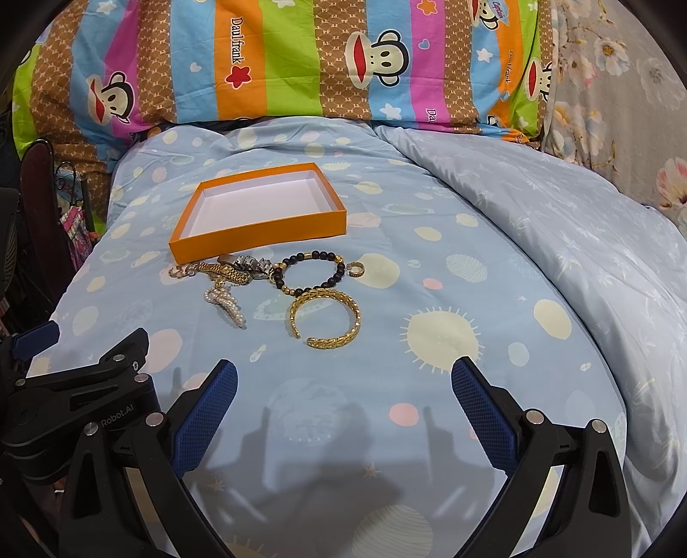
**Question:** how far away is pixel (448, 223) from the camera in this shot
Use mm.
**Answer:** 342 millimeters.

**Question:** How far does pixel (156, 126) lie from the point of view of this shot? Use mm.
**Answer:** 508 millimeters.

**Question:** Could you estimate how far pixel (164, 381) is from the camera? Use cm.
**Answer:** 16.7 centimeters.

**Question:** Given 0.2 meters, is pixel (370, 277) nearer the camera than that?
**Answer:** No.

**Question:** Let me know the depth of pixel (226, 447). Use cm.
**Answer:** 13.8 centimeters.

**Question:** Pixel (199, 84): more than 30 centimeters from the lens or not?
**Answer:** Yes.

